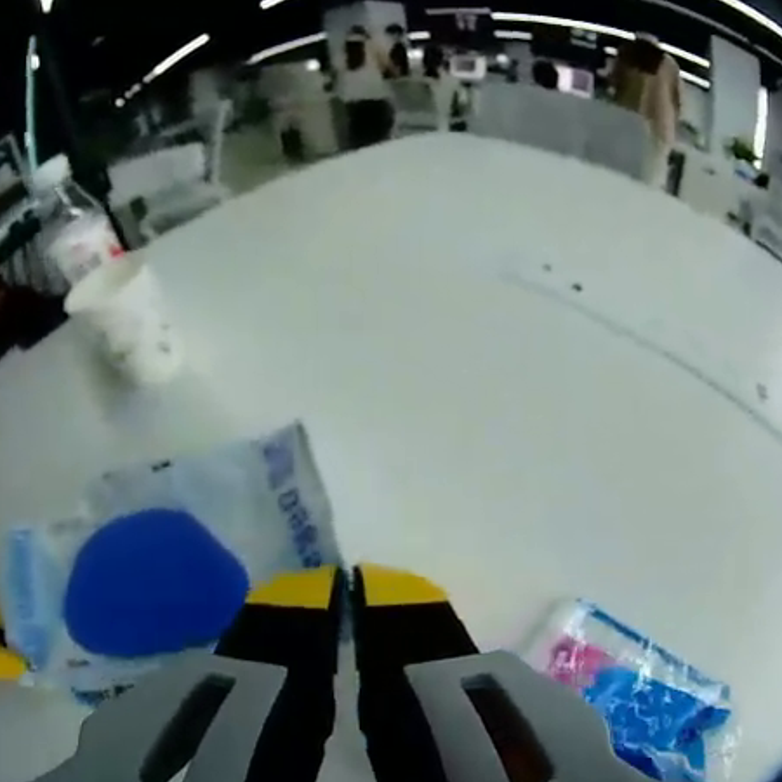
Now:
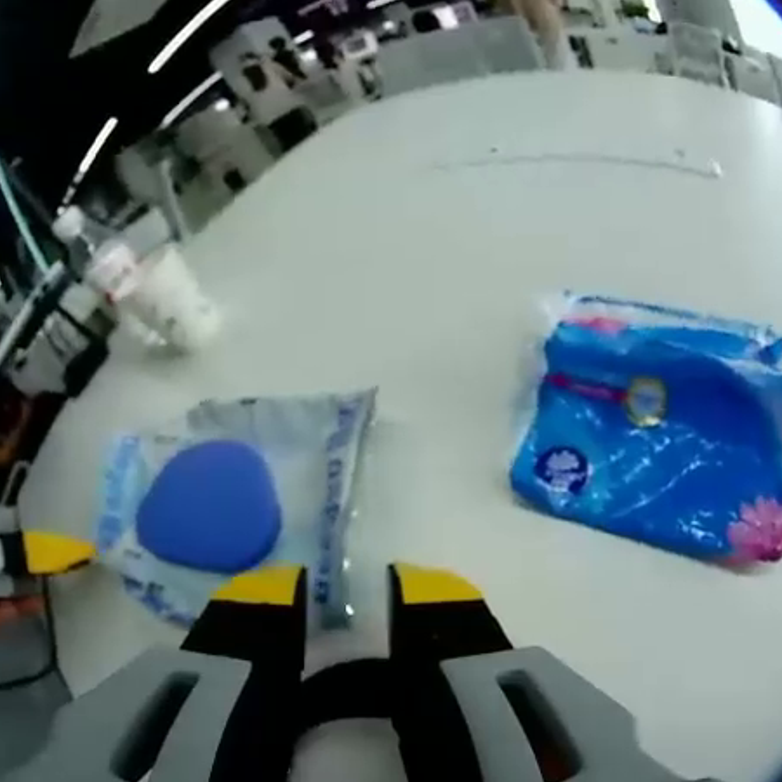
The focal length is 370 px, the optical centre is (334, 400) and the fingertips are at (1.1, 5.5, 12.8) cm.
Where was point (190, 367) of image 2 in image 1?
[134, 406]
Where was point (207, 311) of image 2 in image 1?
[167, 350]
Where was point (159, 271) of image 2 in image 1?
[121, 294]
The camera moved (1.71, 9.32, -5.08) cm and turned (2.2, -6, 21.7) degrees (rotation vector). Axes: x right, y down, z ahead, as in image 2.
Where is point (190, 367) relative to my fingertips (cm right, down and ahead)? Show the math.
Same point in image 1: (134, 406)
Lens distortion: too large to triangulate
Depth ~ 29.4 cm
Right of the camera ~ -12.2 cm
Down from the camera ~ -2.8 cm
Offset = (right, down, depth) - fingertips = (-12.2, -2.8, 29.4) - (1.1, 5.5, 12.8) = (-13.3, -8.3, 16.6) cm
Between the fingers? no
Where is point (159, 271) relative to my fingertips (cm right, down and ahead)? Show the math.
Same point in image 1: (121, 294)
Lens distortion: too large to triangulate
Depth ~ 25.2 cm
Right of the camera ~ -13.7 cm
Down from the camera ~ -10.0 cm
Offset = (right, down, depth) - fingertips = (-13.7, -10.0, 25.2) - (1.1, 5.5, 12.8) = (-14.8, -15.5, 12.4) cm
Between the fingers? no
